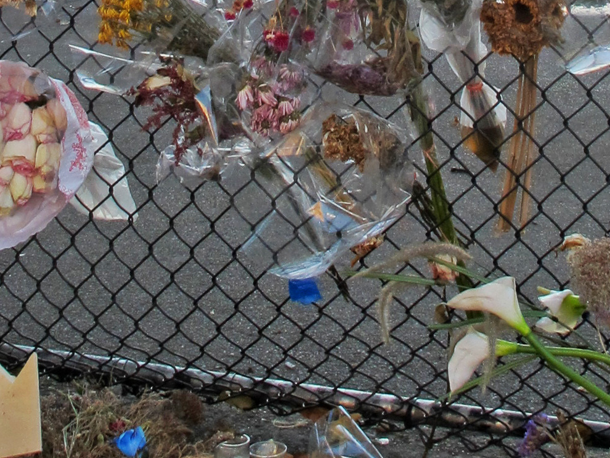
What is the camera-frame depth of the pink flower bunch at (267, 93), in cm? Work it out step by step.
Edges: (269, 58), (269, 140)
Real size parallel to the image plane ≈ 14.6 cm
Size in the image = 140 - 58 = 82 px
Focal length ≈ 1340 px
Distance from the camera = focal length × real size / size in the image = 1340 × 14.6 / 82 = 238.6 cm
